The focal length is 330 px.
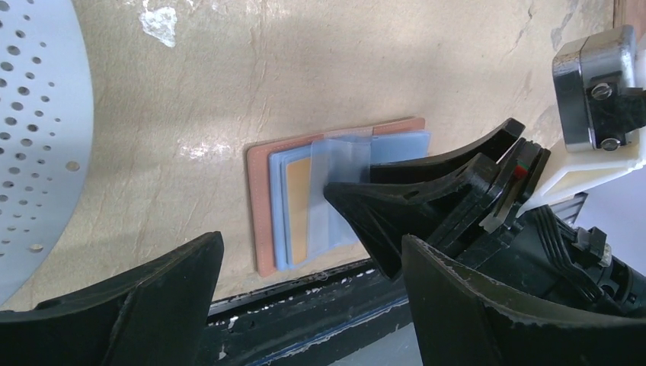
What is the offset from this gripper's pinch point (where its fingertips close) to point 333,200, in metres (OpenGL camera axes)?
(0.012, 0.013, -0.091)

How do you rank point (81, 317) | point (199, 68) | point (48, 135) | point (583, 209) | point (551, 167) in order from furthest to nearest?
1. point (583, 209)
2. point (199, 68)
3. point (551, 167)
4. point (48, 135)
5. point (81, 317)

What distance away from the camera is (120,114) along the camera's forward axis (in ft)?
0.522

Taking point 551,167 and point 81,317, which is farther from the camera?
point 551,167

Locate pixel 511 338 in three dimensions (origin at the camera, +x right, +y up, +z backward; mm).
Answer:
(35, -29, -62)

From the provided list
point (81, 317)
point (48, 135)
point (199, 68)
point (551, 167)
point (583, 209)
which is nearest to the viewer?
point (81, 317)

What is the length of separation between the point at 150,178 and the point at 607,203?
82.8 centimetres

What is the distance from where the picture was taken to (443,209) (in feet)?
0.583

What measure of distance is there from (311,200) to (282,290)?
0.086 metres

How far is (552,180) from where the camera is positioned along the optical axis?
0.145 m

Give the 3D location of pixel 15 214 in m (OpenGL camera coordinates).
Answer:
(-0.094, -0.009, -0.097)

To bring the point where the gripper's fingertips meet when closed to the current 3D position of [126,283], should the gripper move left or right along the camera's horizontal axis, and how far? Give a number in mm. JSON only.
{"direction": "left", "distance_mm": 46}

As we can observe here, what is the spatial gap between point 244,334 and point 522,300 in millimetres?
239

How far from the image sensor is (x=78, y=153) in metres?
0.100

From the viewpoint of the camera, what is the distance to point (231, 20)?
17.1cm

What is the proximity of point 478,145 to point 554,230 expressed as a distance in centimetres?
5.9

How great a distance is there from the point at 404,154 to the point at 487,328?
22.1cm

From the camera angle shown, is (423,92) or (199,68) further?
(423,92)

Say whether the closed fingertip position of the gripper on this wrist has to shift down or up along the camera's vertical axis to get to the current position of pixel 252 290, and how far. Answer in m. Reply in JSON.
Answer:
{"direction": "down", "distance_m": 0.057}

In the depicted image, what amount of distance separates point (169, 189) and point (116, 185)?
26 mm

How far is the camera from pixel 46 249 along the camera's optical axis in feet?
0.346

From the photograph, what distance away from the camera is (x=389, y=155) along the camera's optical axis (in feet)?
0.890

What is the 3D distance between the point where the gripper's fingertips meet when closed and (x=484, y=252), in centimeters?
8.7

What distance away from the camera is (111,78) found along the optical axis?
0.497ft

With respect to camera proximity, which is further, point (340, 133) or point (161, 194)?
point (340, 133)

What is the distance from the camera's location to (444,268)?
100 mm

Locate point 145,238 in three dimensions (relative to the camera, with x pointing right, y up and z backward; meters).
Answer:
(-0.107, -0.031, -0.191)
